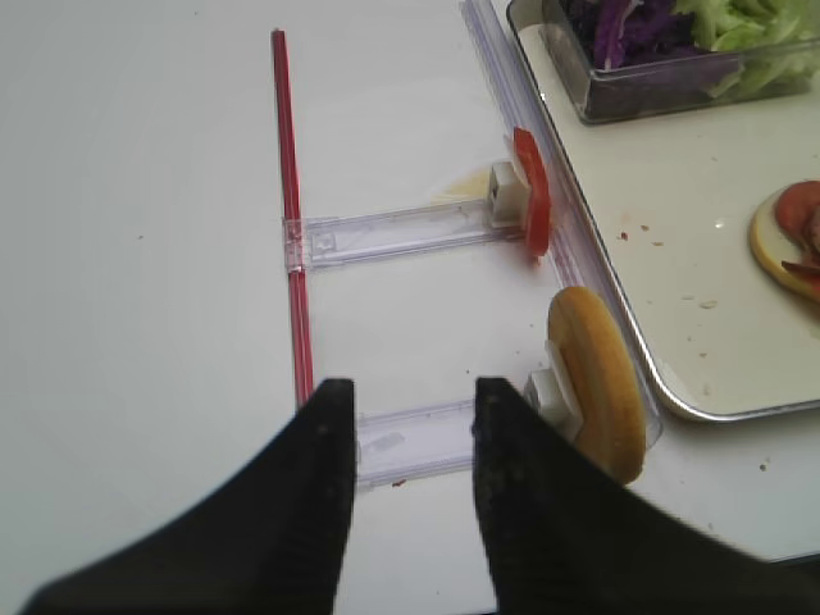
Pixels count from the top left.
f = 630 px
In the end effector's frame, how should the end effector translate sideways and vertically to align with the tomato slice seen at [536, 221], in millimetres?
Right 73 mm and down 30 mm
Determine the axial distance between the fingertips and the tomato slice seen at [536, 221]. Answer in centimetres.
24.3 cm
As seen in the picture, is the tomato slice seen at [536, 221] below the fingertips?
No
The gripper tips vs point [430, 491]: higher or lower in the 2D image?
Higher
